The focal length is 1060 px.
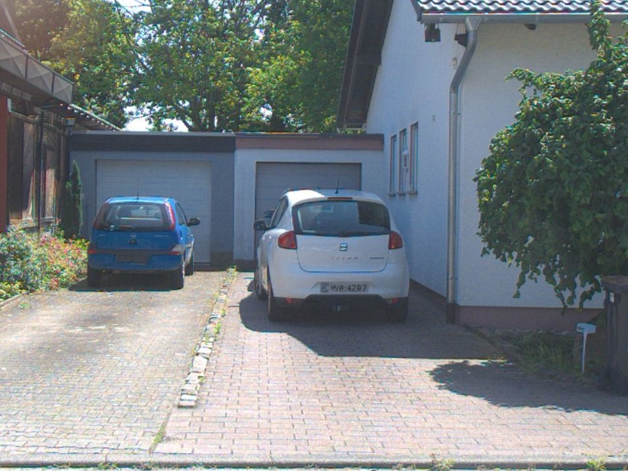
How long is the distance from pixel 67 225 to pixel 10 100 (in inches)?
119

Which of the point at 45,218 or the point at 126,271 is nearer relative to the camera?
the point at 126,271

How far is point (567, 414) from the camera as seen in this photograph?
8.16 meters

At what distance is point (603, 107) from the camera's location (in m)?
9.63

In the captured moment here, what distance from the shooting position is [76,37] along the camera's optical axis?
44368 millimetres

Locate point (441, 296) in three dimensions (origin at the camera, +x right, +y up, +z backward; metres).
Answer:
(1.78, -0.82, -15.19)

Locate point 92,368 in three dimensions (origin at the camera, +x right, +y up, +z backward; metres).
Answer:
(-2.04, -1.18, -9.63)

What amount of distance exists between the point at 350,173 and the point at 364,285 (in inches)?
396

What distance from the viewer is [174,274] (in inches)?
696

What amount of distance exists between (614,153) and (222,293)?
26.9 feet

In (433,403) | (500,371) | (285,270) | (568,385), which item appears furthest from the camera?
(285,270)

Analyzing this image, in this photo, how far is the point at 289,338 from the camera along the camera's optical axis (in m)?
11.7

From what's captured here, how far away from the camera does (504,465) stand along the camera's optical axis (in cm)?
670

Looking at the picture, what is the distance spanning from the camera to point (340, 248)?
41.8ft

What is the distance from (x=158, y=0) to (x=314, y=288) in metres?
44.1

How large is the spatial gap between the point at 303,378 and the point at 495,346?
117 inches

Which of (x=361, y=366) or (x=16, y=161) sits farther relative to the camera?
(x=16, y=161)

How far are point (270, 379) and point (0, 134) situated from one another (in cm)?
932

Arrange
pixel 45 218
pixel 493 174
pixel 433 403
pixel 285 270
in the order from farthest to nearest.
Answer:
pixel 45 218 → pixel 285 270 → pixel 493 174 → pixel 433 403

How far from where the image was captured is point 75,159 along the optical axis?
22.0m

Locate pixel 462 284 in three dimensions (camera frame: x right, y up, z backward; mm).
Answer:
(1809, -568, -13225)

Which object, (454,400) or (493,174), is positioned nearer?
(454,400)

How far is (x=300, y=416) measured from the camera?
7.70 metres
